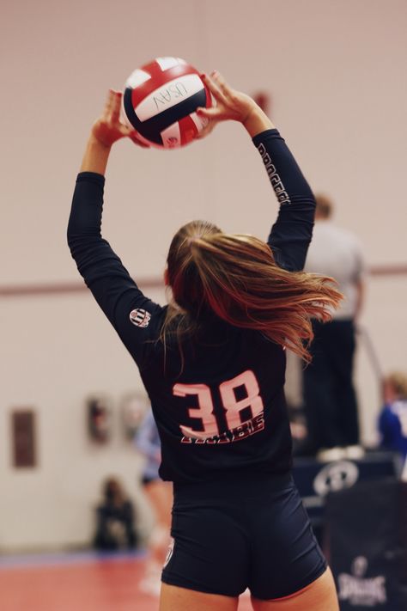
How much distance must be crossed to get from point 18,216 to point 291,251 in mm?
17883

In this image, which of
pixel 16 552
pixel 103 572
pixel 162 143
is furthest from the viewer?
pixel 16 552

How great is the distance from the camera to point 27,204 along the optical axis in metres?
22.5

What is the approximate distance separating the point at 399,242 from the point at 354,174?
1.02 metres

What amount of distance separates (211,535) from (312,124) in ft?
59.6

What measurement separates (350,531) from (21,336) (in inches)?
488

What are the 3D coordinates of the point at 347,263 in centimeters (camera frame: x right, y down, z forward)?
(97, -29, 1214)

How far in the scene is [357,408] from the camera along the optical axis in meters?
12.4

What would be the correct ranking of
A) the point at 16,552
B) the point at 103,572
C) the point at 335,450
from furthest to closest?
the point at 16,552 > the point at 103,572 > the point at 335,450

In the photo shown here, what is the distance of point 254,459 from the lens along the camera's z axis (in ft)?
14.9

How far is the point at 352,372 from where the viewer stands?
1217 cm

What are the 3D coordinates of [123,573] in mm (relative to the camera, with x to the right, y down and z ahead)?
(-792, 2644, 17674)

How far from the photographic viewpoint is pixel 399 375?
13.0 m

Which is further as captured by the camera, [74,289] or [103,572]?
[74,289]

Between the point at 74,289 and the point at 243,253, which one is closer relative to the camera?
the point at 243,253

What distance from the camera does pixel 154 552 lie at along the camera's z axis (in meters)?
16.3

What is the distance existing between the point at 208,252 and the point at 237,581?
0.83 m

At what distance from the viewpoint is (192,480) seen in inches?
180

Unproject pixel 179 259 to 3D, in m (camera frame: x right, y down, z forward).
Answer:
(-0.06, -0.12, 4.56)

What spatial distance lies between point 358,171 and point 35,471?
18.0 feet

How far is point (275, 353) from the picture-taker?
4.65 meters

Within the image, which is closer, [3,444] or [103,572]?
[103,572]

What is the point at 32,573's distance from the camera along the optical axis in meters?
18.5
